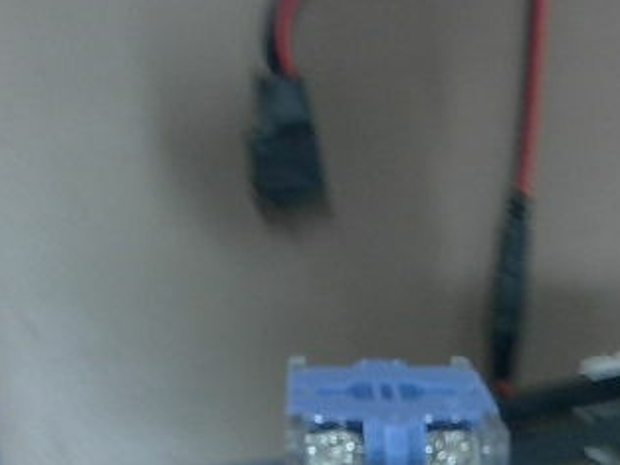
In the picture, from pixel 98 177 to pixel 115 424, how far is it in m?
0.081

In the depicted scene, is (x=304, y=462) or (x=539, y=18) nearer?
(x=304, y=462)

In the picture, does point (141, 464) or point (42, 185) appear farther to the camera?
point (141, 464)

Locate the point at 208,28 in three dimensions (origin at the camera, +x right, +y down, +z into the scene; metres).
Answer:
(-0.030, -0.060, 0.270)

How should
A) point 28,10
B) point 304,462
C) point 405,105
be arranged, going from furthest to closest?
point 405,105, point 28,10, point 304,462

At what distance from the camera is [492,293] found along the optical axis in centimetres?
30.3

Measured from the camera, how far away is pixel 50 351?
0.942 feet

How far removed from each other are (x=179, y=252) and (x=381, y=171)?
6.8 centimetres

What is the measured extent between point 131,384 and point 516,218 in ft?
0.441

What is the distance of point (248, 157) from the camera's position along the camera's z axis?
280 millimetres

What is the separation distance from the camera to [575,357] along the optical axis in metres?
0.313

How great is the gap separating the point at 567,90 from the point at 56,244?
0.544 ft

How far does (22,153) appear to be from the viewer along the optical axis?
271 millimetres

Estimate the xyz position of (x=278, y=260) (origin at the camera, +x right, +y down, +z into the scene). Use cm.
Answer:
(-1.0, 0.9, 28.9)

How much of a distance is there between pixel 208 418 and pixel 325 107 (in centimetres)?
10.8

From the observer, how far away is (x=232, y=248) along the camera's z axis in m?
0.287

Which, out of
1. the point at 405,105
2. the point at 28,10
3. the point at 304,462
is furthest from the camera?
the point at 405,105

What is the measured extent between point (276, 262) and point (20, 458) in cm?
10.5

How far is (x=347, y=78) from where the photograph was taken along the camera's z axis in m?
0.279

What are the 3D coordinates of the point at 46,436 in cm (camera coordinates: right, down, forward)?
(-8.5, 6.6, 29.4)

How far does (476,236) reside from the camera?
29.7cm

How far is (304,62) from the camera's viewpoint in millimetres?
276

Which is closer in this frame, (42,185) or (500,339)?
(42,185)
